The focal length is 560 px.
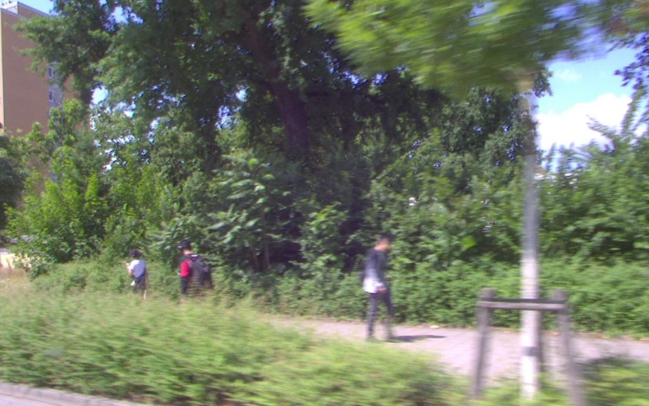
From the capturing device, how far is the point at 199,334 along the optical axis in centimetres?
573

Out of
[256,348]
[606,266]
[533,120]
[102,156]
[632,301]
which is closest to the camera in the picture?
[533,120]

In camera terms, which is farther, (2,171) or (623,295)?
(2,171)

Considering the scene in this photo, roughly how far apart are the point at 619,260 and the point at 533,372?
15.0 feet

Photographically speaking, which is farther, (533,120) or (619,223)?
(619,223)

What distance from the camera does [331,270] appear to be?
40.5ft

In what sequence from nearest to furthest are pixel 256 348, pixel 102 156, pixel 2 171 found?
pixel 256 348
pixel 102 156
pixel 2 171

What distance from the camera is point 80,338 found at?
6.34m

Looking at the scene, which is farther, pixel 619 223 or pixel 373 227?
pixel 373 227

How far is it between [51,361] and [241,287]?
6937 mm

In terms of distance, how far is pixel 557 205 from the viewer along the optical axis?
10.8 m

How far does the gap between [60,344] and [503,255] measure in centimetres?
828

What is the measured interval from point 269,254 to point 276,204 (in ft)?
4.18

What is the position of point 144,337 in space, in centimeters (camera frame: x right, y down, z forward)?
(-203, 145, 630)

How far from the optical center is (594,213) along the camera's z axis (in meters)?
10.3

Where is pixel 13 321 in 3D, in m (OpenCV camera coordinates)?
(-4.07, 1.49, 7.38)

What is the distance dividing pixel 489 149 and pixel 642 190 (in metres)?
20.7

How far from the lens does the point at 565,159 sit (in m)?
11.4

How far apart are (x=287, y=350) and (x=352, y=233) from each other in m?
7.57

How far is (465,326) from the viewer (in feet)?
33.7

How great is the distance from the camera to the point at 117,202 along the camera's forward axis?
24951mm

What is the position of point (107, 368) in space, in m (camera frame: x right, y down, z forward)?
(-2.29, 1.69, 5.90)

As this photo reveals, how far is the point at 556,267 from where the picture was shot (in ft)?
32.9
